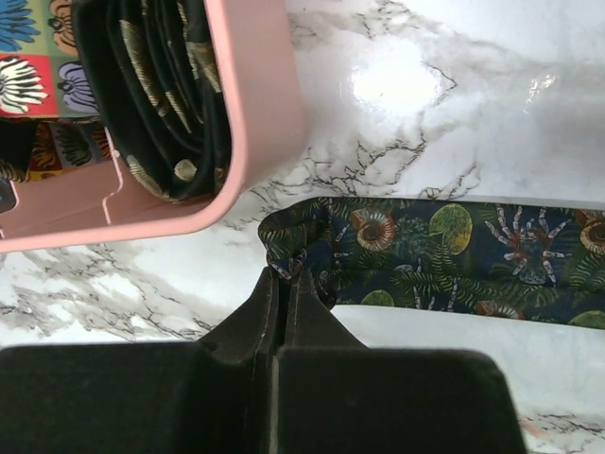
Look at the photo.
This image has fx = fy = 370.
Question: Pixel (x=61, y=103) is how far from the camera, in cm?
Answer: ~13.1cm

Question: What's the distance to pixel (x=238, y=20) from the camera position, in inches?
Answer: ~4.0in

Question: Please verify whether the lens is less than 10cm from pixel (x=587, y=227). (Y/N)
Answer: N

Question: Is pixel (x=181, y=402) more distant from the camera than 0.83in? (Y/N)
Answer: Y

